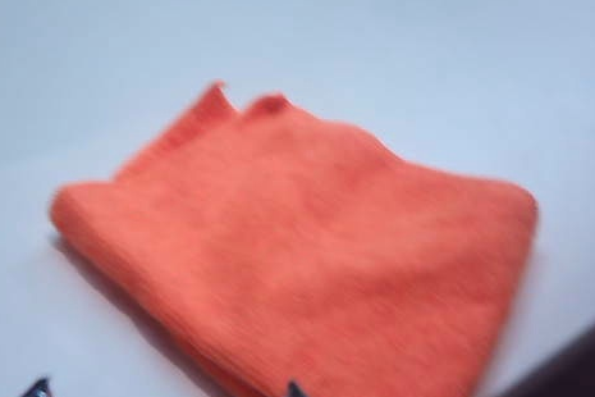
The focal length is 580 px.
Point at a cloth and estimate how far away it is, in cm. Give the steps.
Pixel: (314, 261)
Edge pixels: (65, 185), (494, 351)
Apparent size = sqrt((494 - 65)^2 + (351 - 185)^2) = 460 px
Actual size: about 18.7 cm
Distance from the camera = focal length * actual size / apparent size = 580 * 18.7 / 460 = 23.6 cm
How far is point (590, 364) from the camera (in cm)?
23.2
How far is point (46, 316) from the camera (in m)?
0.237
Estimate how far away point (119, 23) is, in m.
0.434
